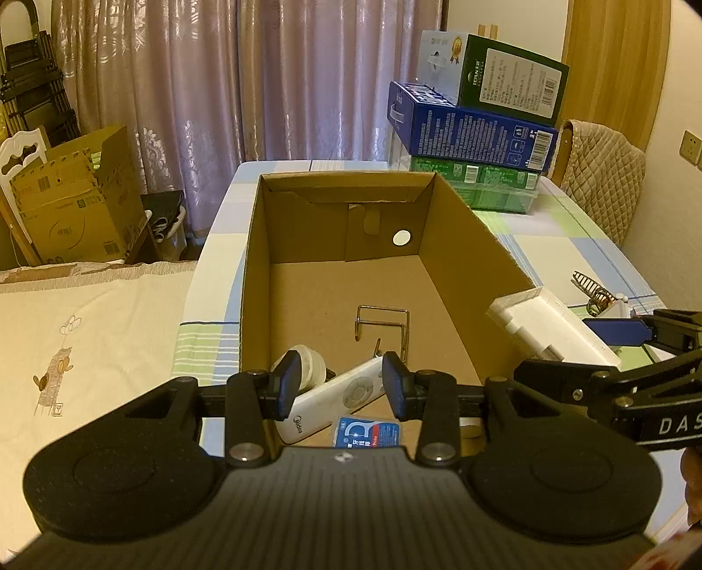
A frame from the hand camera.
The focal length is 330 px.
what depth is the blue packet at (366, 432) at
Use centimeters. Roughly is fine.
24 centimeters
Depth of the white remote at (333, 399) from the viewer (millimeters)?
260 millimeters
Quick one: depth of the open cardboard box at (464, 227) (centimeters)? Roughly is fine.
32 centimeters
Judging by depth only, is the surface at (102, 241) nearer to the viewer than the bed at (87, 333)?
no
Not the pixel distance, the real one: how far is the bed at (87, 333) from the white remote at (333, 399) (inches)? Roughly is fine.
29 inches
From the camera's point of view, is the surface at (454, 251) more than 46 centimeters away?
no
